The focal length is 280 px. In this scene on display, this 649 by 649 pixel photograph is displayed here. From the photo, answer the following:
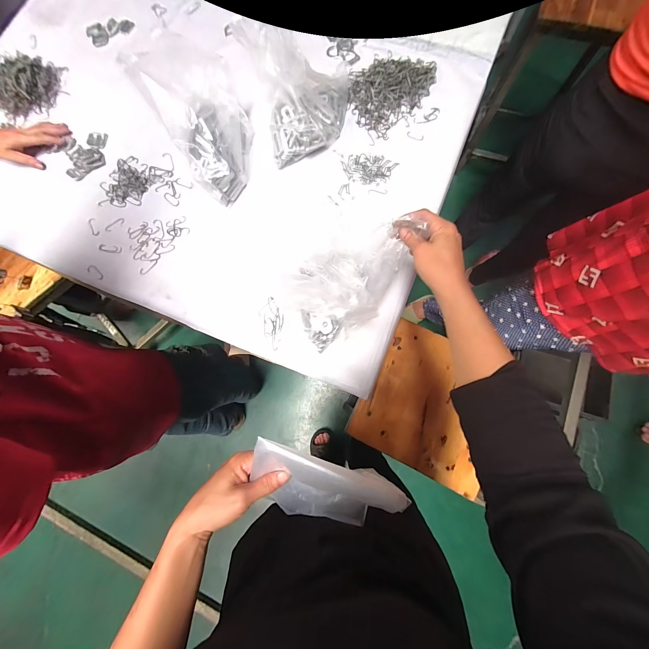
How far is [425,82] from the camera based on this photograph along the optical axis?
1.884 feet

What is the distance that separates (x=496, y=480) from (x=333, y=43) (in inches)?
33.96

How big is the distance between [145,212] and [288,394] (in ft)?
2.932

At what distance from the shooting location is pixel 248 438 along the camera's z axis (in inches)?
47.74

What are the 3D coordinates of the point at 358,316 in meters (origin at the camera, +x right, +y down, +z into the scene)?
(0.057, -0.013, 0.468)

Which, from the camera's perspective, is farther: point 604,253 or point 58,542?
point 58,542

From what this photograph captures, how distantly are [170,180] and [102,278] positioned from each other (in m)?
0.249

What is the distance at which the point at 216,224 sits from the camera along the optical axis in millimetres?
562

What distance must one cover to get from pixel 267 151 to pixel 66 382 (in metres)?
0.542

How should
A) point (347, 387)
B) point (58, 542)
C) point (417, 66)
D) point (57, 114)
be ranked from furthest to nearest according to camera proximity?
point (58, 542)
point (57, 114)
point (417, 66)
point (347, 387)

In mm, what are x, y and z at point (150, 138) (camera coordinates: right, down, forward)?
(-386, -413, 615)

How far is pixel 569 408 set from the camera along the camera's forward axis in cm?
76.1

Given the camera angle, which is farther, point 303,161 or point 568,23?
point 568,23

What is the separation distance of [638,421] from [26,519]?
1782 millimetres

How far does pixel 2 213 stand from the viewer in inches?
23.42

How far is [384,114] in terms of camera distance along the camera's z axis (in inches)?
22.76

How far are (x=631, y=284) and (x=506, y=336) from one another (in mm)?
275

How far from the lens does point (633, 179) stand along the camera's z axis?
541 mm

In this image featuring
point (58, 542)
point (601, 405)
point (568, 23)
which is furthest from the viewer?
point (58, 542)

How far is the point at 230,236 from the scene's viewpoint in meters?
0.555

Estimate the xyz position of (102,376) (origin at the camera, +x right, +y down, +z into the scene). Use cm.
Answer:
(-33.4, 7.8, 41.9)

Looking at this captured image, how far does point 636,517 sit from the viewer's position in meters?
1.061

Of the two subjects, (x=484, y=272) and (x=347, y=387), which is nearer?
(x=347, y=387)
